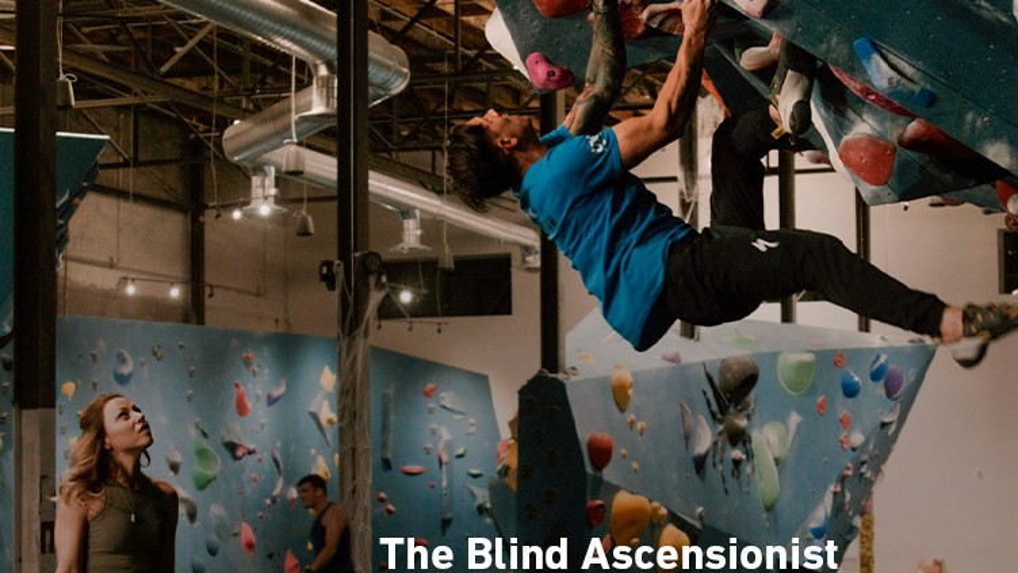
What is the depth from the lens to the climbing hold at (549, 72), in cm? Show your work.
Opposite edges: (525, 59), (570, 86)
Physical span across the view ≈ 17.5 cm
Span in pixels = √((570 - 525)² + (86 - 59)²) = 52 px
Focal length ≈ 1740 px
Distance = focal length × physical span / span in pixels = 1740 × 17.5 / 52 = 585.6 cm
